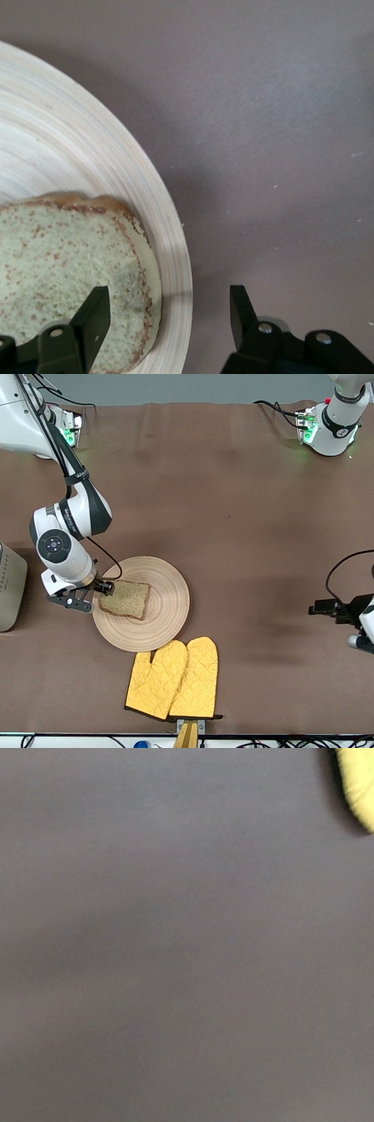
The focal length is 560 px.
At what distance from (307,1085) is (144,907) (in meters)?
0.20

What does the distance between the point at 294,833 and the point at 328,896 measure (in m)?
0.06

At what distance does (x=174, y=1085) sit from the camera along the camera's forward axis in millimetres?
378

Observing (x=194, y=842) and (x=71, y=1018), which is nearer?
(x=71, y=1018)

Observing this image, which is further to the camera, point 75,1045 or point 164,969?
point 164,969

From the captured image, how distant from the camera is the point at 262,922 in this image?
1.301 ft

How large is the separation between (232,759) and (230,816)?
1.45 inches

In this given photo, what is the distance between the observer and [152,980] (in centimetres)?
35.9

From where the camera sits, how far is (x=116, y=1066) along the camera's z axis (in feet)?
1.16

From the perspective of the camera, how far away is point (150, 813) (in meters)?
0.34

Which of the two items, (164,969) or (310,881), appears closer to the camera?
(164,969)

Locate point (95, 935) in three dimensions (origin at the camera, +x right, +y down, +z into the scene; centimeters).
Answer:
(-5.6, 0.1, 33.7)

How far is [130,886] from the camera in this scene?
34.4 cm

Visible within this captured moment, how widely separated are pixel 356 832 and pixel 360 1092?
21.0 cm

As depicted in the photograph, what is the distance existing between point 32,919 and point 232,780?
0.16 metres

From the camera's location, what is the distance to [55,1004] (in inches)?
12.96

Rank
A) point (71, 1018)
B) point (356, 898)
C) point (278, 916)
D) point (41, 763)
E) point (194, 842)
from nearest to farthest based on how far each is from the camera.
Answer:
point (41, 763)
point (71, 1018)
point (194, 842)
point (278, 916)
point (356, 898)

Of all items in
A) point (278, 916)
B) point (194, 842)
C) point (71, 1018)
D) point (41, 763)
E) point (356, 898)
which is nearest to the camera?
point (41, 763)

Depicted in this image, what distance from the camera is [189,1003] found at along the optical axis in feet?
1.23

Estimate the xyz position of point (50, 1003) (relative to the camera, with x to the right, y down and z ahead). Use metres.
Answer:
(-0.082, 0.041, 0.328)

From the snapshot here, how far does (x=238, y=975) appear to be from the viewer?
15.43 inches

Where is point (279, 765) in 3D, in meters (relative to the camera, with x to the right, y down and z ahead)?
(0.062, -0.115, 0.387)

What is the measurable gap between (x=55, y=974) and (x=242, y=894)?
0.457 feet
